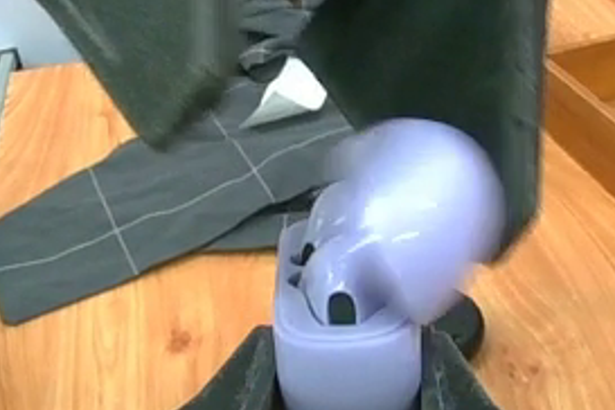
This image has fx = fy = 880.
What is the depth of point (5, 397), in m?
0.421
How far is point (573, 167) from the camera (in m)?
0.553
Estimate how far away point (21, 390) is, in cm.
42.4
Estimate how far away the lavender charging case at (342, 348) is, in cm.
11.5
